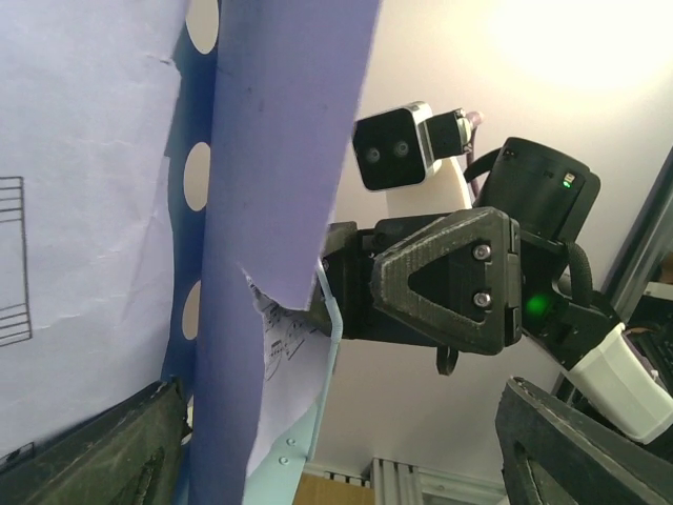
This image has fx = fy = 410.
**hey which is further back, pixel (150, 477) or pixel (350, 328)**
pixel (350, 328)

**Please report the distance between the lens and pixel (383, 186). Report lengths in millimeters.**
242 mm

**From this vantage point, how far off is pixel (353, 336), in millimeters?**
230 mm

